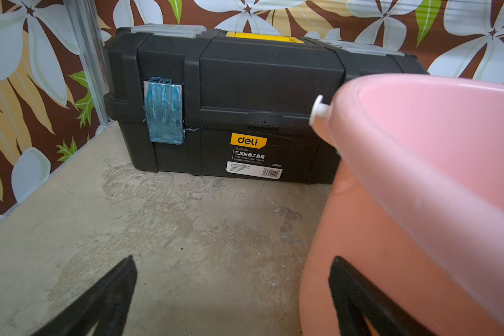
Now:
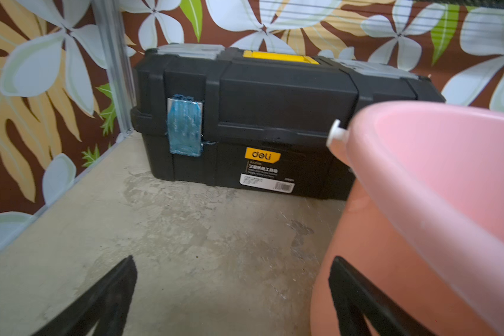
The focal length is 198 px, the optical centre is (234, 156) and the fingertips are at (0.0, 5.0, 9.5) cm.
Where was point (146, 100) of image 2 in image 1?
[120, 84]
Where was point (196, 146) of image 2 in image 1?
[177, 133]
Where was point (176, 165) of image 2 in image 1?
[158, 155]
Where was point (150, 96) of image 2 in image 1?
[123, 80]
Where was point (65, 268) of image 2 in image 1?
[37, 268]
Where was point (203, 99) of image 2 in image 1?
[182, 81]
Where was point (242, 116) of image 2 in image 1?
[225, 100]
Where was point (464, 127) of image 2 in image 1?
[451, 99]
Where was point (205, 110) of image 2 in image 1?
[185, 93]
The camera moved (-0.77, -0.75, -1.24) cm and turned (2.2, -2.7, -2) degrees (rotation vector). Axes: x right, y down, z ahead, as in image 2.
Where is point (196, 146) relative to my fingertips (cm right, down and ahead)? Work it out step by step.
In image 1: (177, 133)
Lens distortion: small
With the camera's turn undone = (177, 133) rotated by (-2.2, 2.7, 2) degrees = (188, 139)
Parallax in x = 188 - 196 = -8 px, too small to triangulate
Estimated depth ≈ 27.2 cm
Right of the camera = (x - centre x) × depth / focal length = (196 - 234) × 27.2 / 198 = -5.2 cm
Down from the camera = (y - centre y) × depth / focal length = (146 - 156) × 27.2 / 198 = -1.4 cm
From the fingertips = (right, down, depth) - fingertips = (-5.2, -1.4, 27.2) - (0.0, 5.0, 9.5) = (-5.2, -6.4, 17.7) cm
Would the fingertips close on that exact spot? no
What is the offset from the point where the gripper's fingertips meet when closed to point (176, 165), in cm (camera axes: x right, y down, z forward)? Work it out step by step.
In image 1: (158, 155)
Lens distortion: small
With the camera's turn undone = (158, 155) rotated by (-2.2, 2.7, 2) degrees = (168, 160)
Parallax in x = 168 - 176 = -8 px, too small to triangulate
Estimated depth ≈ 31.2 cm
Right of the camera = (x - centre x) × depth / focal length = (176 - 234) × 31.2 / 198 = -9.1 cm
Down from the camera = (y - centre y) × depth / focal length = (165 - 156) × 31.2 / 198 = 1.4 cm
From the fingertips = (right, down, depth) - fingertips = (-9.1, 1.4, 31.2) - (0.0, 5.0, 9.5) = (-9.1, -3.6, 21.7) cm
Would the fingertips close on that exact spot? no
